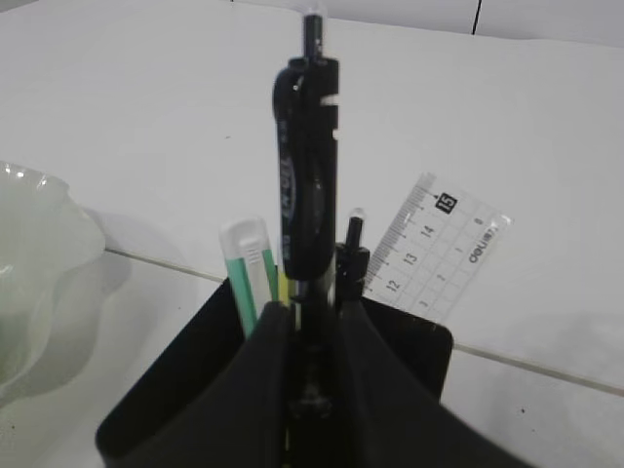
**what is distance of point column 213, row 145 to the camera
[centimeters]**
43.5 centimeters or so.

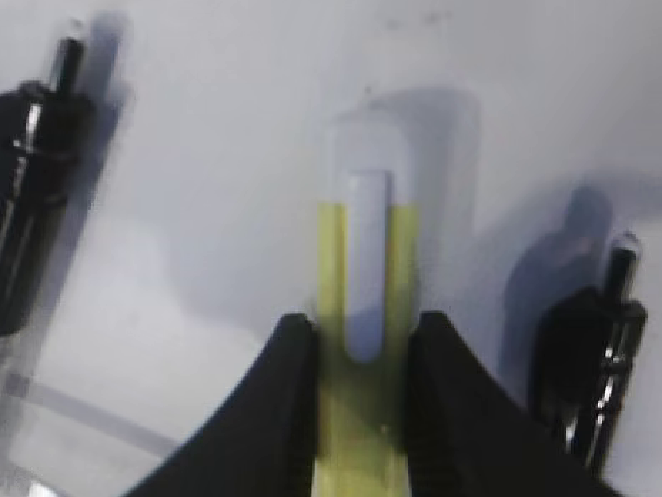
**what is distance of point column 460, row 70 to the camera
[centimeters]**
10.8 centimeters or so.

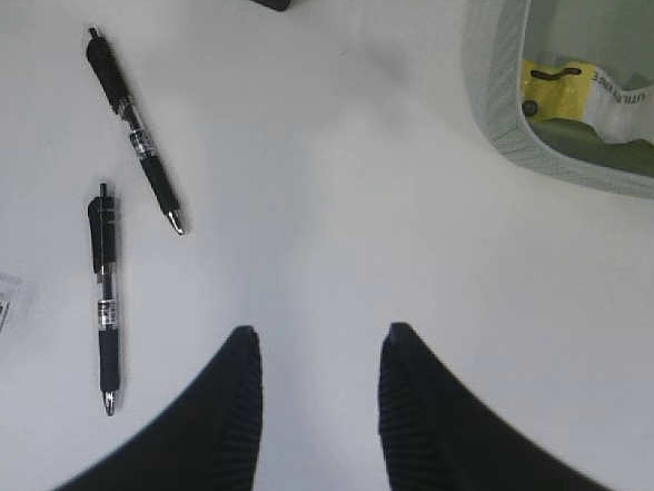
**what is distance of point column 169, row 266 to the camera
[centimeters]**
35.8 centimeters or so.

